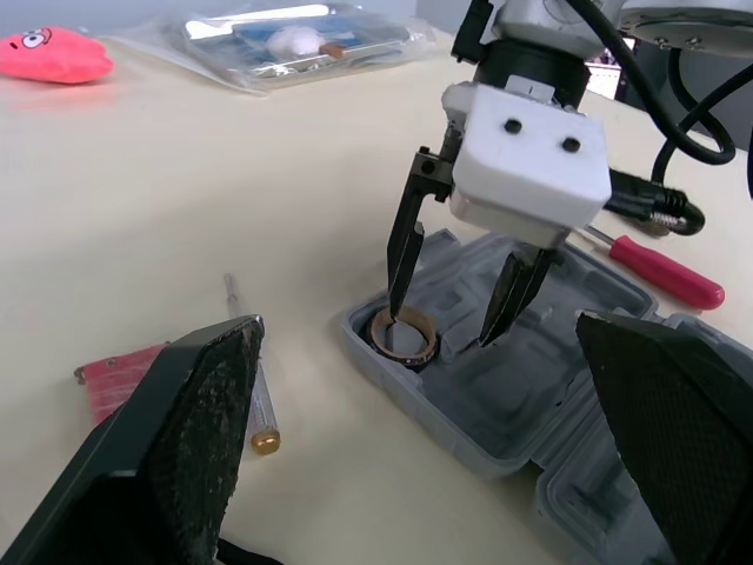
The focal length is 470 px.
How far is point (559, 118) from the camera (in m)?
0.15
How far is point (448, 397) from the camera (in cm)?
22.9
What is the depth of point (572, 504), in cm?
19.1
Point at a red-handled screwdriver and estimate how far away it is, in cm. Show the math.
Position in the image: (684, 283)
Edge pixels: (646, 280), (660, 253)
Apparent size = √((660 − 646)² + (280 − 253)²) = 30 px
Physical size ≈ 2.3 cm
Distance from the camera = focal length × physical size ÷ apparent size = 470 × 2.3 ÷ 30 = 36.0 cm
